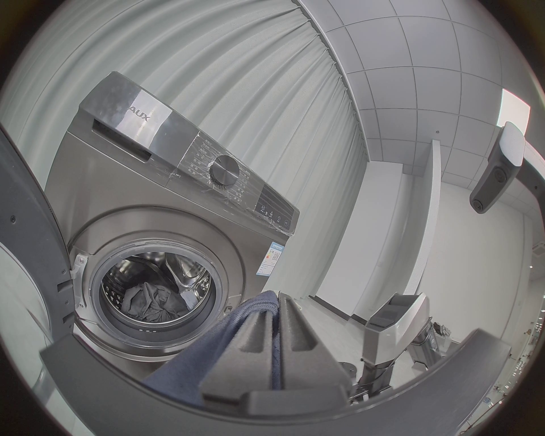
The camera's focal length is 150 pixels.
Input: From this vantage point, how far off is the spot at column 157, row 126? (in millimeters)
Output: 175 millimeters
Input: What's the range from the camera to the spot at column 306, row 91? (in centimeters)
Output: 106.2 centimeters
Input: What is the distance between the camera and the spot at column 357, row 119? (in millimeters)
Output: 1850 millimeters
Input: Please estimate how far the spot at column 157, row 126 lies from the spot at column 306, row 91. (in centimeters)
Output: 142.7 centimeters
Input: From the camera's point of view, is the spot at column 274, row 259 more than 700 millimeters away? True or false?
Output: false
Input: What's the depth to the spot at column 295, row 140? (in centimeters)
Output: 111.8 centimeters
